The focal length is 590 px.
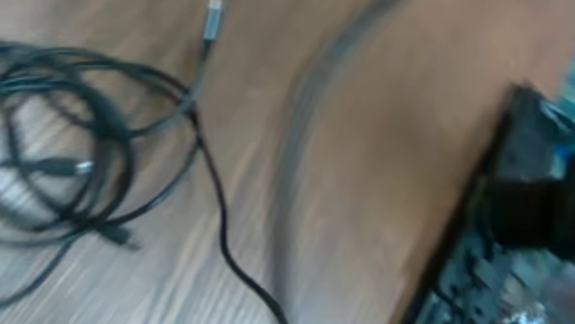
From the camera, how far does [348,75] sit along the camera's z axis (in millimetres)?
534

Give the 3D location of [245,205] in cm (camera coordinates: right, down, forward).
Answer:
(-3.5, 3.4, 46.3)

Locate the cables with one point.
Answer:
(15,160)

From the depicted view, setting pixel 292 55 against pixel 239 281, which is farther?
pixel 292 55

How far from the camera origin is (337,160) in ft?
1.697

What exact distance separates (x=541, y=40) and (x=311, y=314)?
1.366 feet

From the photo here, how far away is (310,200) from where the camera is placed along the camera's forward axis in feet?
1.632

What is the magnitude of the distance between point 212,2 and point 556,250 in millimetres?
323

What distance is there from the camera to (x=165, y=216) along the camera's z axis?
16.77 inches

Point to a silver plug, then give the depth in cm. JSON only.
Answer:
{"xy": [212, 15], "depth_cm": 46.4}

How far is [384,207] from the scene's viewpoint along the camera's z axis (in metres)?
0.539

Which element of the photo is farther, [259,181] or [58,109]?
[259,181]

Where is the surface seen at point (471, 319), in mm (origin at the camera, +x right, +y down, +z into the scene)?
(160, 139, 550)

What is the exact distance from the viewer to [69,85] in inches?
15.58

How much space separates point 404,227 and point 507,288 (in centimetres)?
11.4

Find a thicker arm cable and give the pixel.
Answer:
[328, 78]

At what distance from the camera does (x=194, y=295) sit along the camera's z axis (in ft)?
1.417

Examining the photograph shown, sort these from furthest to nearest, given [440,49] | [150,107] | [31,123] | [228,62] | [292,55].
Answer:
[440,49] > [292,55] > [228,62] > [150,107] > [31,123]

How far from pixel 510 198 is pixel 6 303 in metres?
0.405

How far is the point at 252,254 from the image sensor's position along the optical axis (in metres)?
0.462
